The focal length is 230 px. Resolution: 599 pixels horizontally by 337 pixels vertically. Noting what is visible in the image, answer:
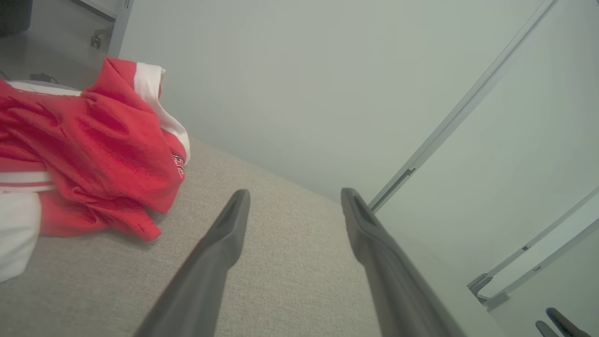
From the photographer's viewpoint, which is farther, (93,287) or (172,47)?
(172,47)

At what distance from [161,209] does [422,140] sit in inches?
33.03

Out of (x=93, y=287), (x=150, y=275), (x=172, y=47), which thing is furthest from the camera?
(x=172, y=47)

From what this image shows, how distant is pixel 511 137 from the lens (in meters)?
0.844

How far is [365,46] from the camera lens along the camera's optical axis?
64.1cm

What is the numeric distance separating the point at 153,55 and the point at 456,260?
1.531 meters

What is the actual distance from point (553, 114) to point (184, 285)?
4.170 ft

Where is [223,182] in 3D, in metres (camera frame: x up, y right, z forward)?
(-0.005, -0.115, 0.351)

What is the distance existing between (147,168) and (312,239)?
0.795 feet

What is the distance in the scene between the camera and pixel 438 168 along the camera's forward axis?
87.8cm

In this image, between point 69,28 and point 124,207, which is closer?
point 124,207

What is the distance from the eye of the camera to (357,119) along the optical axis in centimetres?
74.7

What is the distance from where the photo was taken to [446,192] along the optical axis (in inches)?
37.12

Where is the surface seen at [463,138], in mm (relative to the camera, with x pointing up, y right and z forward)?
(148, 594, 823)

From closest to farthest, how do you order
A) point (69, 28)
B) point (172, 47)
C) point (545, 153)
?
point (172, 47) → point (545, 153) → point (69, 28)

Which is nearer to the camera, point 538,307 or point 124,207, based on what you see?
point 124,207

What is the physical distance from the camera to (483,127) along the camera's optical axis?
809mm

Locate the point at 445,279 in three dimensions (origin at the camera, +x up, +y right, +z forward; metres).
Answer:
(-0.239, 0.345, 0.535)

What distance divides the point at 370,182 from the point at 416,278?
2.786 ft

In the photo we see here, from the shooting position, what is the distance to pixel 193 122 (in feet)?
2.266

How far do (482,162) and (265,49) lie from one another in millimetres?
901

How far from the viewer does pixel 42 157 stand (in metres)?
0.167

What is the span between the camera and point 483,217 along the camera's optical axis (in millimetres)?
1039
